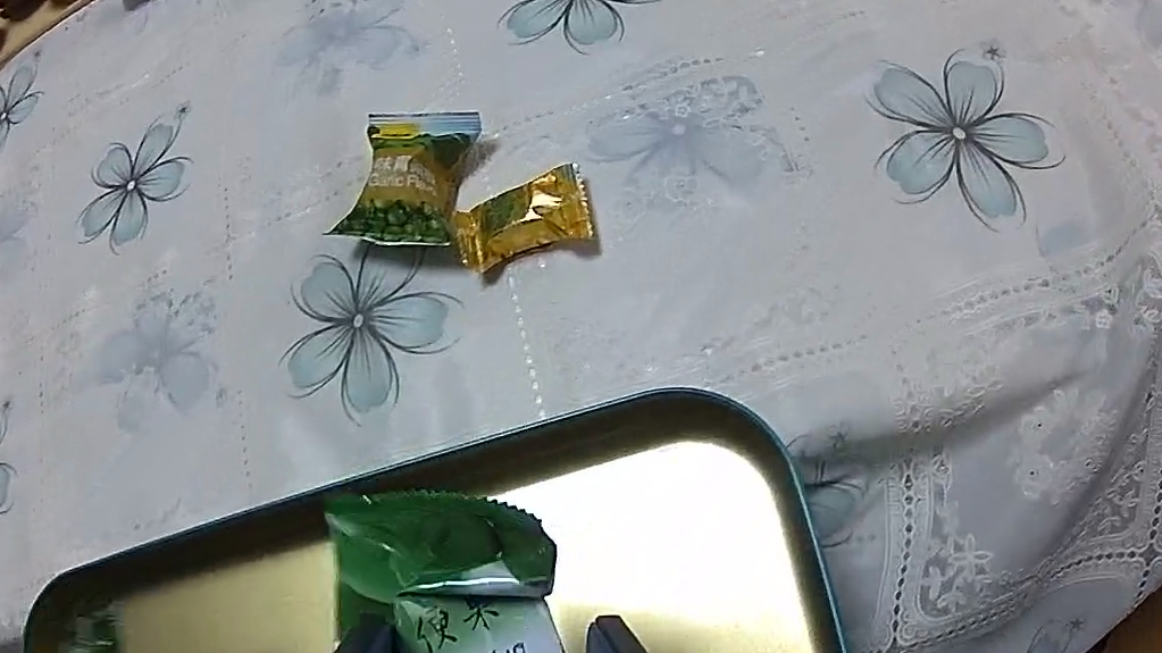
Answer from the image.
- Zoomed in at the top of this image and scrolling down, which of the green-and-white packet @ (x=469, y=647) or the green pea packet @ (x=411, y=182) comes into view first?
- The green pea packet
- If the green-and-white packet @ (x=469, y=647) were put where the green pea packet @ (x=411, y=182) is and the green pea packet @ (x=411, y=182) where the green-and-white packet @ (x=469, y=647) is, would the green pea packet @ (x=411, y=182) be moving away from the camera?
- No
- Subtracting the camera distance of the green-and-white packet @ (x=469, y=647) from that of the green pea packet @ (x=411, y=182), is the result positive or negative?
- Positive
